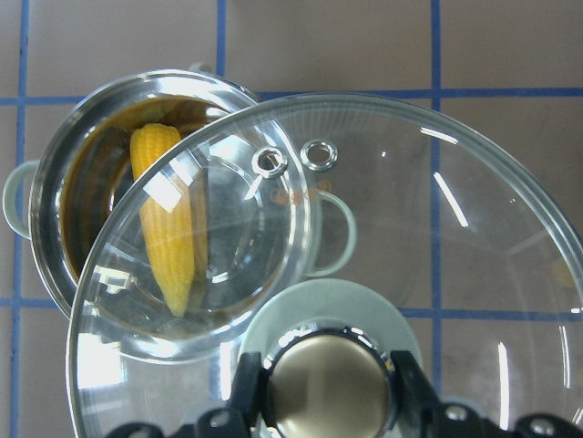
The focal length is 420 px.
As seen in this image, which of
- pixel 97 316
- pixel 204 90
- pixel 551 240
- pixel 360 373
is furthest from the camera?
pixel 204 90

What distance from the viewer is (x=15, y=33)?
507 millimetres

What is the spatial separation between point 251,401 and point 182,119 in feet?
1.06

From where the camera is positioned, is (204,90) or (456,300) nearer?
(204,90)

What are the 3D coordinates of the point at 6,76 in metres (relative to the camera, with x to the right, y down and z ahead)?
(-0.352, -0.170, 0.507)

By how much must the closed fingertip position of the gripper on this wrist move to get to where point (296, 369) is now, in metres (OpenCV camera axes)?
(-0.011, -0.010, -0.022)

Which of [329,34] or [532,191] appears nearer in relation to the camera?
[532,191]

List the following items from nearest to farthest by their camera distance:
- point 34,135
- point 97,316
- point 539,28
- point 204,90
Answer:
point 97,316
point 204,90
point 539,28
point 34,135

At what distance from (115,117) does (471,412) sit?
0.36 metres

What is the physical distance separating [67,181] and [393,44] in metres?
0.36

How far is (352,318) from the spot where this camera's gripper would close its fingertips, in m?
0.02

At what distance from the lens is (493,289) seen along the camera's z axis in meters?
0.45

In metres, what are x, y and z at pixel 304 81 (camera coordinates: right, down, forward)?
(0.008, -0.151, 0.473)

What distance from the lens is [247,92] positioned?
1.145 feet

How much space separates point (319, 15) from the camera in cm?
47.4

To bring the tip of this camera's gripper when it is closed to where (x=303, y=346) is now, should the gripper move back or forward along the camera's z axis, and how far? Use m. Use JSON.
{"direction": "back", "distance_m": 0.020}

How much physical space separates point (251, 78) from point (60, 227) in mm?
253

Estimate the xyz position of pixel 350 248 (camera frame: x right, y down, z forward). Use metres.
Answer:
(0.039, 0.024, 0.307)

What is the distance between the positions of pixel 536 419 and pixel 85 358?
204mm

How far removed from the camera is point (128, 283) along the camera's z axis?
9.14 inches

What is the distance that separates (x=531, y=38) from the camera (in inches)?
17.83

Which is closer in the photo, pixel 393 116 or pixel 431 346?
pixel 393 116

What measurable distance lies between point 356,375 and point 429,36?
1.410 ft

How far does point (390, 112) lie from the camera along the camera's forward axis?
0.699 feet

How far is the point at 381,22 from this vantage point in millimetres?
467

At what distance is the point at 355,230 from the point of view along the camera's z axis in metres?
0.29

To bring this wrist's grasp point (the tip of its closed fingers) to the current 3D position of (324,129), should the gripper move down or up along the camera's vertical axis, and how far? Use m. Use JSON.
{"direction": "up", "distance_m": 0.106}
